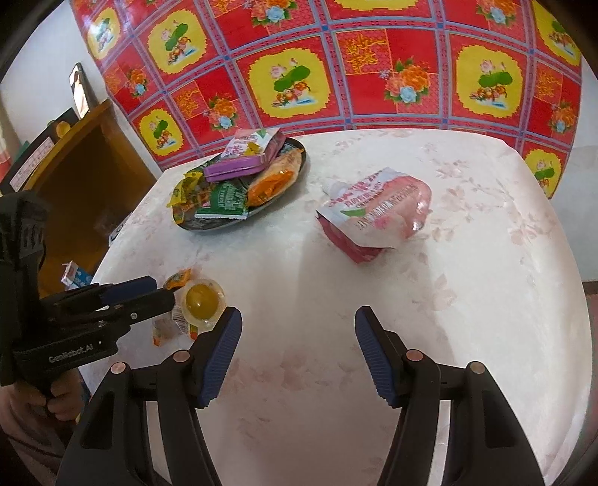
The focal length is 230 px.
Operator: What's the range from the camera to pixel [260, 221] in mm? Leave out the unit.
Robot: 219
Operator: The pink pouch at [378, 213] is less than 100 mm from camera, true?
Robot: no
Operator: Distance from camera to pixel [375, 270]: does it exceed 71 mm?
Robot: yes
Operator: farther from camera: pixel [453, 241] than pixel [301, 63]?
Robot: no
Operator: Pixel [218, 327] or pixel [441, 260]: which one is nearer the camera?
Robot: pixel [218, 327]
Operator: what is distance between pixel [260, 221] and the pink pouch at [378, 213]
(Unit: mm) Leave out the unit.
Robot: 120
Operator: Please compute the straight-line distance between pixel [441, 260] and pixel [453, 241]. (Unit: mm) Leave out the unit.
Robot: 20
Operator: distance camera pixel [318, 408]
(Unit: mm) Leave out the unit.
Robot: 112
